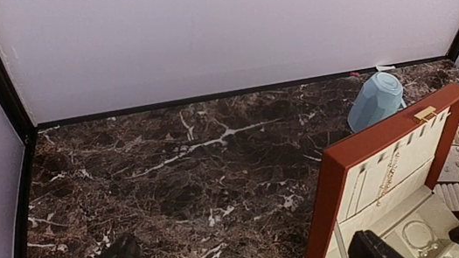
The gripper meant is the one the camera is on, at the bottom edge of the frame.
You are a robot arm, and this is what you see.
**Forward distance along the gripper's pointing direction, fingertips to the blue mug seen at 379,101 (millimetres)? No need to be exact.**
360

**left/right distance from the fingertips to the blue mug seen at 379,101
Report lengths in millimetres. No need to be exact. Count right as positive.**
228

